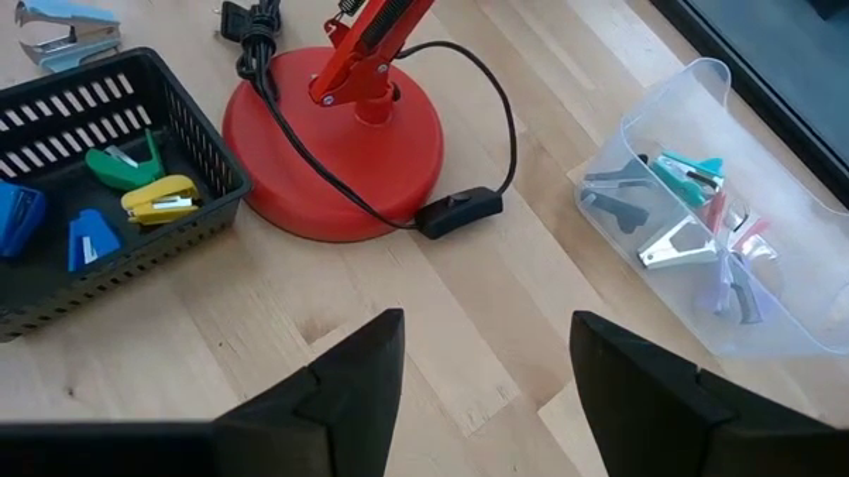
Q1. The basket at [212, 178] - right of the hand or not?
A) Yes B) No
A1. B

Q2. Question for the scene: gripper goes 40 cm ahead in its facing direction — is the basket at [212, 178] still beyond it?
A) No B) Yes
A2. A

